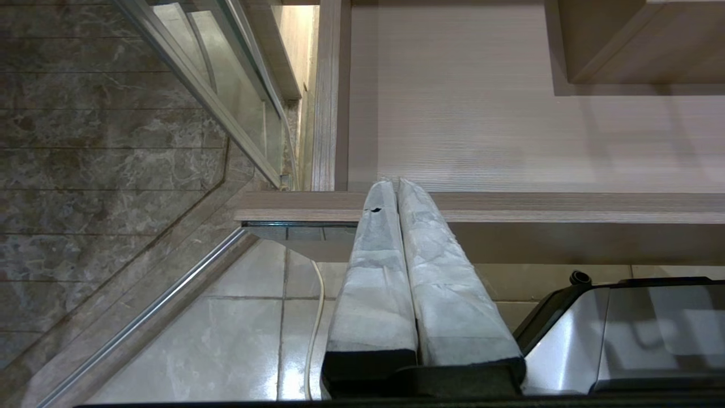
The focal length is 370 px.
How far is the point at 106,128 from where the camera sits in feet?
1.985

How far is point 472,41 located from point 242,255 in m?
0.427

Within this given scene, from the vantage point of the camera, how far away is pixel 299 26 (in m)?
0.555

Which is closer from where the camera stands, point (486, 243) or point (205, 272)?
point (486, 243)

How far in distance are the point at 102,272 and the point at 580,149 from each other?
2.117 ft

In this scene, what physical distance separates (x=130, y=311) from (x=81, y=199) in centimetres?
19.9

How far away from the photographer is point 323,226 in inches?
7.32

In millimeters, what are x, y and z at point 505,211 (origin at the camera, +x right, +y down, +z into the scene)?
(70, 1, 180)

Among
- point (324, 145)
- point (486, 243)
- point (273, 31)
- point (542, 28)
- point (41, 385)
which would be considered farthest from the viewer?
point (41, 385)

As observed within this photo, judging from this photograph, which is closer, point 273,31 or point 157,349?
point 273,31

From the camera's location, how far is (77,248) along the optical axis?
1.835 feet

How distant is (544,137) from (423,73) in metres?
0.138

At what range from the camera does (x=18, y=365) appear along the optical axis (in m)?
0.527

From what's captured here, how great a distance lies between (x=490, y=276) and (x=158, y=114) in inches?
23.16

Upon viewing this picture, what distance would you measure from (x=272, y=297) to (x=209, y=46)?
35.3 centimetres

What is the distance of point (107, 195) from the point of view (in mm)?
577

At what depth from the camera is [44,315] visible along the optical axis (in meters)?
0.541

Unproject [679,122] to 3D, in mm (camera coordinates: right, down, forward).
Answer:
(314, -85, 363)

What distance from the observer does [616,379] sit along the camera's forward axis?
1.078 ft

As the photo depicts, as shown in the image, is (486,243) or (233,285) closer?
(486,243)

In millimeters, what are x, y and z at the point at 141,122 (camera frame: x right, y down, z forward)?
(-360, -140, 607)

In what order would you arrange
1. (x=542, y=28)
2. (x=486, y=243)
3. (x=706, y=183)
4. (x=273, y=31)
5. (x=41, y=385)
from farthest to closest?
(x=41, y=385) > (x=273, y=31) > (x=542, y=28) > (x=706, y=183) > (x=486, y=243)

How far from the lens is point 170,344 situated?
21.25 inches
